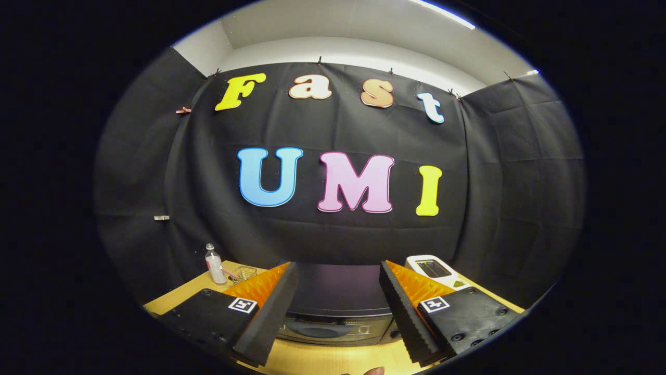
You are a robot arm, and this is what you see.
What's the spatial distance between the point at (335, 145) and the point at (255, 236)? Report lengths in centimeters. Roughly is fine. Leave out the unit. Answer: 64
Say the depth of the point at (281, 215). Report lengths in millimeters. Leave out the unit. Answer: 744
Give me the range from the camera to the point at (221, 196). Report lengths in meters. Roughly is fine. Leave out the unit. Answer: 0.69
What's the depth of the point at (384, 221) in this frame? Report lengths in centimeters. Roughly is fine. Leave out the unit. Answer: 81
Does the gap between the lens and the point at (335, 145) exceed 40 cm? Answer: yes
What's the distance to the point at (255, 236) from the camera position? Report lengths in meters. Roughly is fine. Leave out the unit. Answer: 0.72
